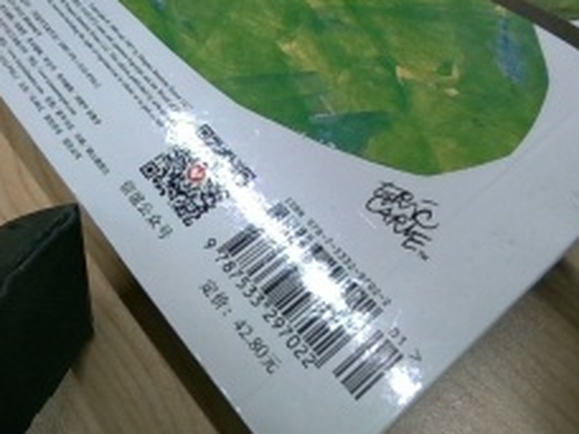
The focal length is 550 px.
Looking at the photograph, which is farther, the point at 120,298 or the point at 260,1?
the point at 260,1

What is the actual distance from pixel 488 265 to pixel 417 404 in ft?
0.091

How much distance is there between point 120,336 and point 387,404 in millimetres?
48

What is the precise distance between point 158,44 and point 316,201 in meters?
0.052

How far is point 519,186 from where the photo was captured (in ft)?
0.351

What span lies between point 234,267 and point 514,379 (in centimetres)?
5.3

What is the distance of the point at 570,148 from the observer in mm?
110

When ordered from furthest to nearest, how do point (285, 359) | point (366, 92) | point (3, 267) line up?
point (366, 92) > point (285, 359) > point (3, 267)

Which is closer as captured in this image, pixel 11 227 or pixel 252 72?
pixel 11 227

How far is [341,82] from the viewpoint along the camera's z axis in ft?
0.383

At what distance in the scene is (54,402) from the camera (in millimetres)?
96

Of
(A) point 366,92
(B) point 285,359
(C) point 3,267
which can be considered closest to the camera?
(C) point 3,267

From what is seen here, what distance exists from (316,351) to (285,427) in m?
0.013

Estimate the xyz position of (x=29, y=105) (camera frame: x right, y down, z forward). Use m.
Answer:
(-0.056, -0.024, 0.117)

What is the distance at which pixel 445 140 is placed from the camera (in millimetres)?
111

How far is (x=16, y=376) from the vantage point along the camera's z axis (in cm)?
6.7

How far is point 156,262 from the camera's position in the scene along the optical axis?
0.332 feet

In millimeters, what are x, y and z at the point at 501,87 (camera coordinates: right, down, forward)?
(45, -28, 116)

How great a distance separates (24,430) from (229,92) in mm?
73

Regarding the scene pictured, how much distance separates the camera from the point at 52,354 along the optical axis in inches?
2.97

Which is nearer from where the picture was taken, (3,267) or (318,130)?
(3,267)

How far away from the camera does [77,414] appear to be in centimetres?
9.5

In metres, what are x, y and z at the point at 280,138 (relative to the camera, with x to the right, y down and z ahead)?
(-0.002, -0.016, 0.112)
